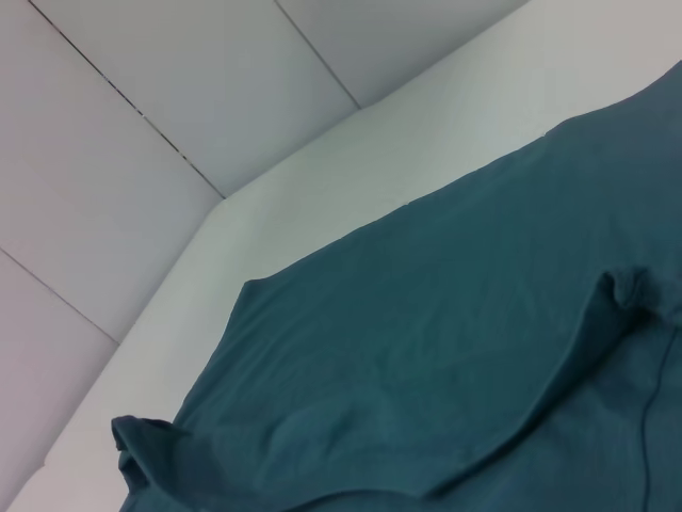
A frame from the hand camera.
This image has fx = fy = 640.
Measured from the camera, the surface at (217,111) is 113.9 centimeters away.
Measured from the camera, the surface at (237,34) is 101.9 centimeters away.
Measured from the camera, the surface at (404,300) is 52.3 centimeters away.
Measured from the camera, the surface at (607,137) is 49.3 centimeters away.
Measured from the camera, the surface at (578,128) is 53.1 centimeters away.
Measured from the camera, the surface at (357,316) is 55.8 centimeters away.
